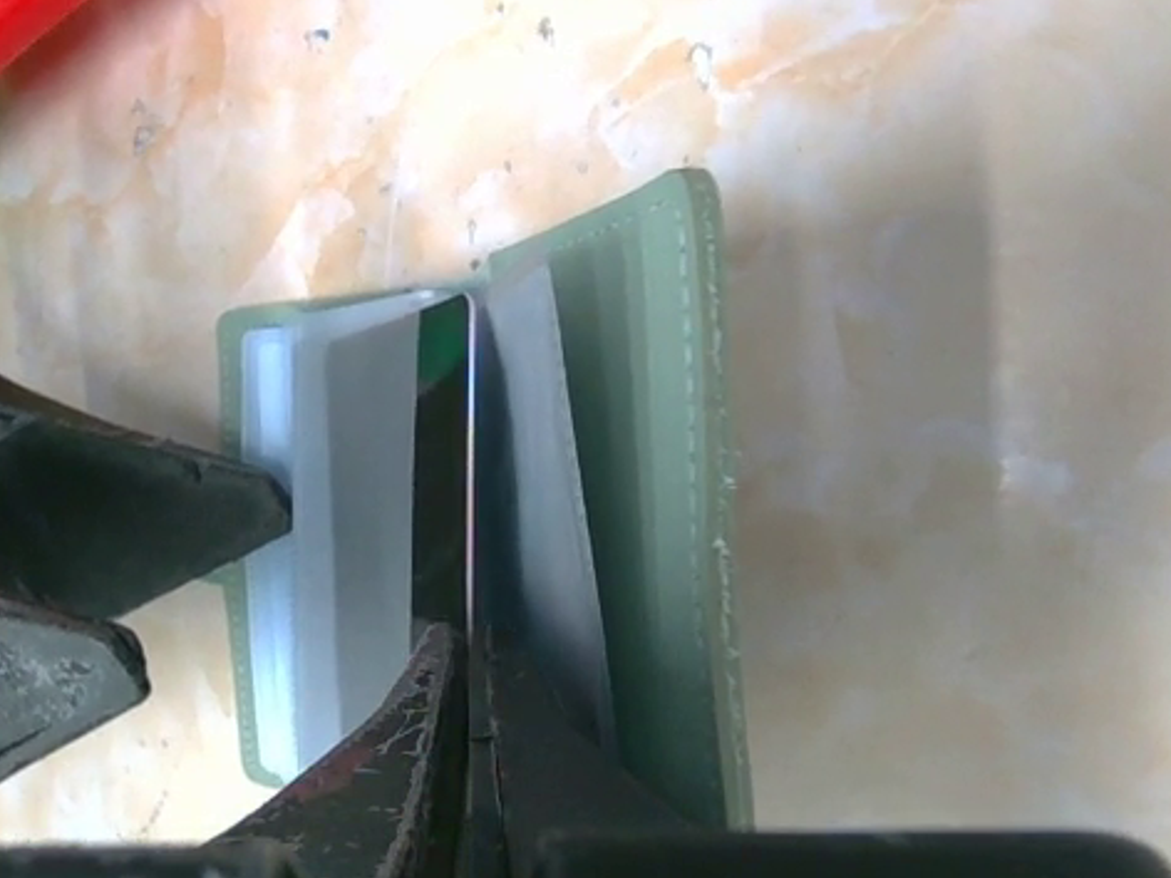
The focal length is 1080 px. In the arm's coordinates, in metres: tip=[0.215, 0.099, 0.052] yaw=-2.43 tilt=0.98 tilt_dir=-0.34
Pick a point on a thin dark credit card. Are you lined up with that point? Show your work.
Thin dark credit card: pixel (450, 450)
Going straight down, the gripper lands at: (627, 602)
Offset right in the picture: about -0.002 m
Offset up in the picture: about 0.025 m
Picture right, in the arm's axes = (cos(yaw), sin(yaw)) = (cos(-2.43), sin(-2.43)) = (-0.757, -0.653)
Picture up, in the arm's axes = (-sin(yaw), cos(yaw)) = (0.653, -0.757)
Move = offset right * picture right + offset up * picture up = -0.002 * (-0.757, -0.653) + 0.025 * (0.653, -0.757) = (0.018, -0.018) m
Goal = tip + move = (0.215, 0.099) + (0.018, -0.018) = (0.233, 0.081) m
Distance to move = sqrt(0.018^2 + (-0.018)^2) = 0.025 m
Lined up (within 0.02 m)? 0.025 >= 0.02, so no
